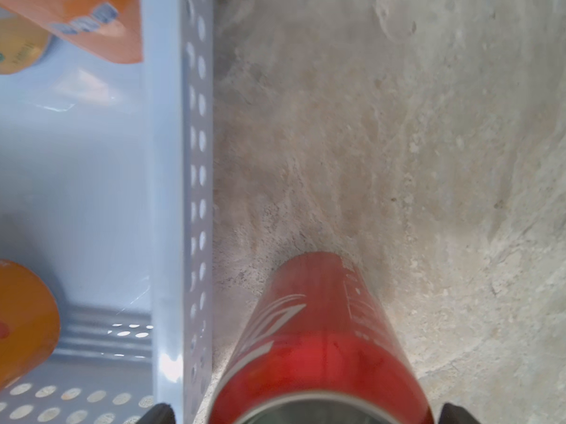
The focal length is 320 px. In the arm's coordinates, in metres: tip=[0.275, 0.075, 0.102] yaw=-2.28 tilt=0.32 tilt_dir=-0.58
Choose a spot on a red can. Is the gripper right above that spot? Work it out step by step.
Red can: at (321, 396)
Spot straight below the gripper: (307, 420)
Gap right in the image ≈ 0.004 m
Gap up in the image ≈ 0.020 m
Image right, in the arm's axes = (cos(yaw), sin(yaw)) = (cos(-2.28), sin(-2.28)) = (-0.651, -0.759)
Image up, in the arm's axes = (-sin(yaw), cos(yaw)) = (0.759, -0.651)
Move = gap right * image right + gap up * image up = 0.004 * (-0.651, -0.759) + 0.020 * (0.759, -0.651) = (0.013, -0.016) m
New position = tip + move = (0.275, 0.075) + (0.013, -0.016) = (0.288, 0.059) m
Length of the move = sqrt(0.013^2 + (-0.016)^2) = 0.021 m
Lined up (within 0.02 m)? 0.021 >= 0.02, so no
